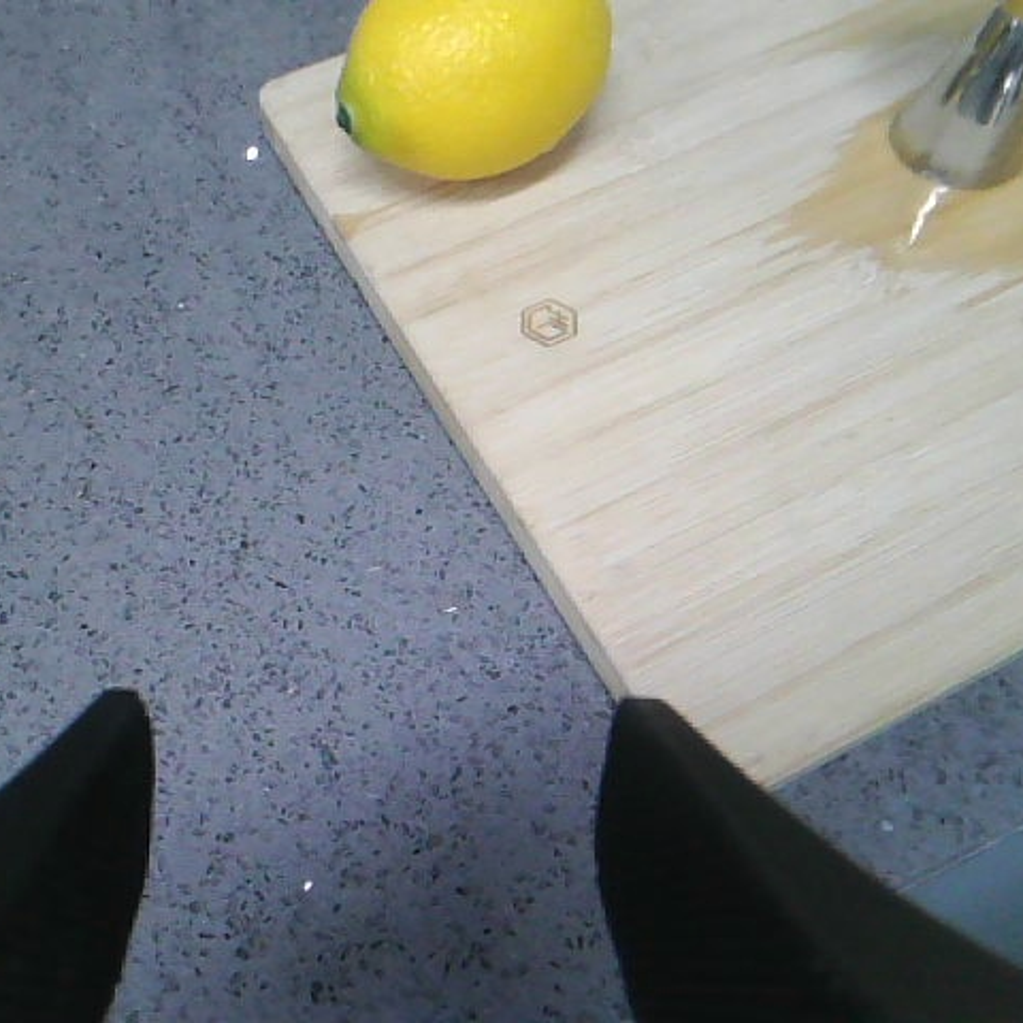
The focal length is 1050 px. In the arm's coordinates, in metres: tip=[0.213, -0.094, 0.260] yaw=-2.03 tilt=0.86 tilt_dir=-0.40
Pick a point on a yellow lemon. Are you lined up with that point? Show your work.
Yellow lemon: pixel (459, 90)
Going straight down, the gripper lands at: (396, 913)
Offset right in the picture ≈ 0.017 m
Offset up in the picture ≈ 0.206 m
Picture right, in the arm's axes = (cos(yaw), sin(yaw)) = (cos(-2.03), sin(-2.03)) = (-0.443, -0.896)
Picture up, in the arm's axes = (-sin(yaw), cos(yaw)) = (0.896, -0.443)
Move = offset right × picture right + offset up × picture up = 0.017 × (-0.443, -0.896) + 0.206 × (0.896, -0.443) = (0.177, -0.106) m
Goal = tip + move = (0.213, -0.094) + (0.177, -0.106) = (0.390, -0.200) m
Distance to move = √(0.177² + (-0.106)²) = 0.206 m
Lined up (within 0.02 m)? 0.206 ≥ 0.02, so no
